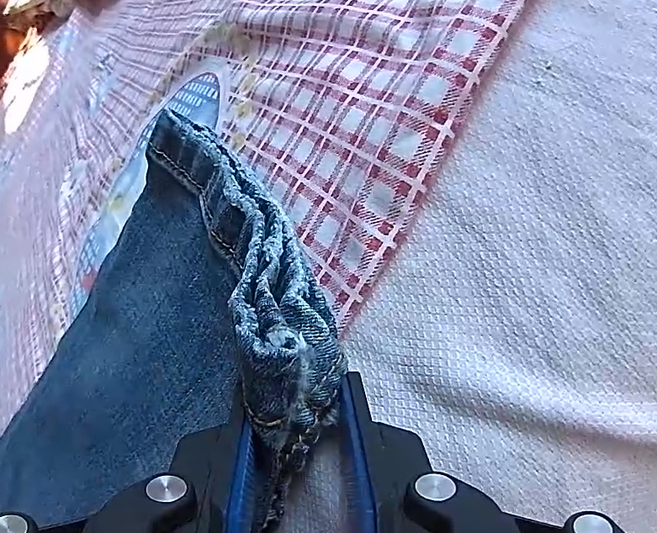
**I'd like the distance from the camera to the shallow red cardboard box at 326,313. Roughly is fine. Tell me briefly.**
This photo doesn't show any shallow red cardboard box.

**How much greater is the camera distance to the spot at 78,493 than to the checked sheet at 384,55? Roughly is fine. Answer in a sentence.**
Taking the checked sheet at 384,55 as the reference, the spot at 78,493 is farther away by 2 cm.

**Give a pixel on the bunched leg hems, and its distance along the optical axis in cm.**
274,324, 12 cm

